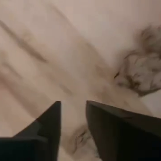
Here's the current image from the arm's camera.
With a tolerance of 4.5 cm, is the gripper pointed at the crumpled brown paper wad @ column 151, row 60? Write 1 for yes and 0 for no. -> 0
How far does the TCP still need to travel forward to reach the level of the crumpled brown paper wad @ column 151, row 60? No need to be exact. -> 9 cm or so.
